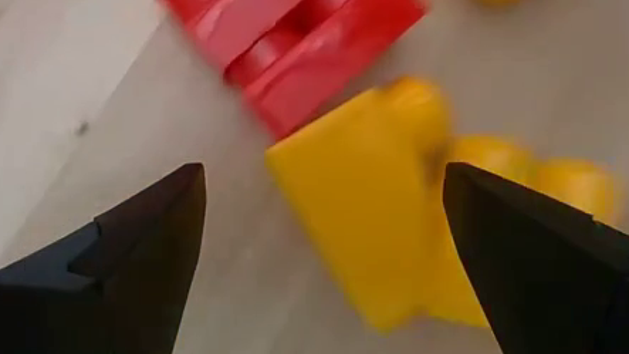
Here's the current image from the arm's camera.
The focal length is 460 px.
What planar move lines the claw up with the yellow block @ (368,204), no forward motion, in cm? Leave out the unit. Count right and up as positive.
+1.5, -1.4
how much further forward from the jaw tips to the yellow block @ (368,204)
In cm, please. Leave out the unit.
1.7
